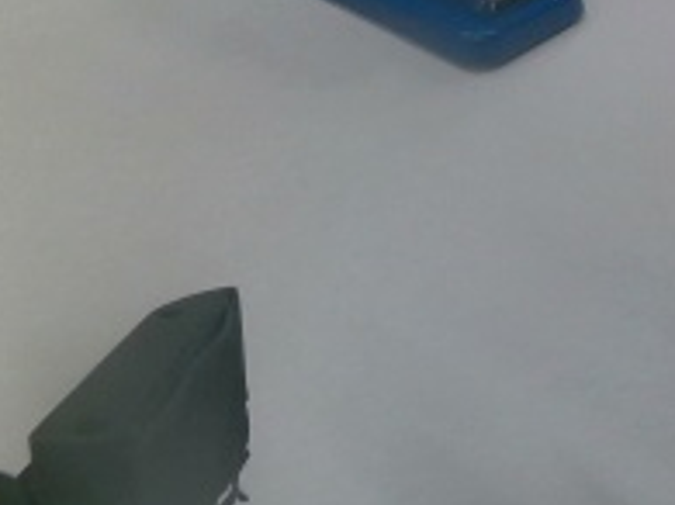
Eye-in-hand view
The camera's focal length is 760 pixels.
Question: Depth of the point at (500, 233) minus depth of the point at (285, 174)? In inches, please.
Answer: -1.2

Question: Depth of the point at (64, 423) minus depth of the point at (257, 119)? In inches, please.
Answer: -6.2

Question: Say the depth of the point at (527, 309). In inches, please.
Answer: 6.3

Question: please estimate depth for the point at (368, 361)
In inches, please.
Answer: 6.3

